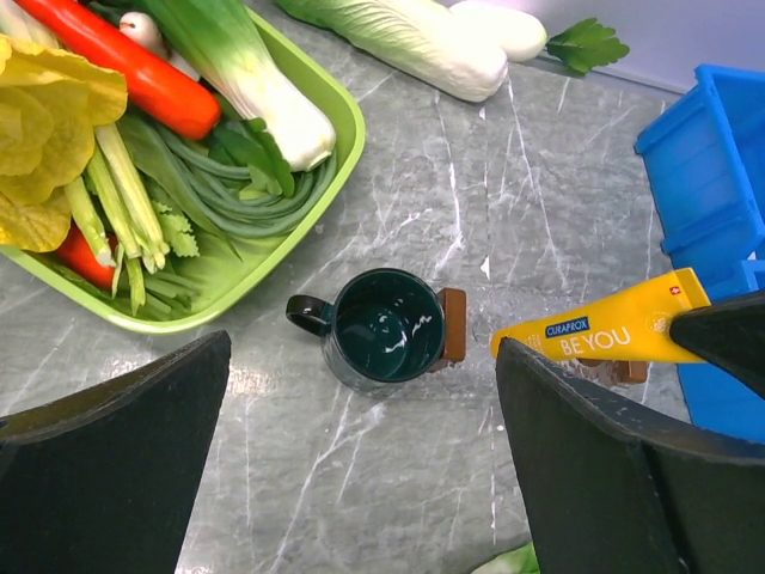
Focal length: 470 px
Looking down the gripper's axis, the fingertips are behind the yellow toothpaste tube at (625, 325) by 2.1 in.
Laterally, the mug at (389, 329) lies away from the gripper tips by 0.4 in to the right.
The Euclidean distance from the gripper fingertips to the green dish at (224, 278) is 11.8 in.
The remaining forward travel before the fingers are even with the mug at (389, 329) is 6.5 in.
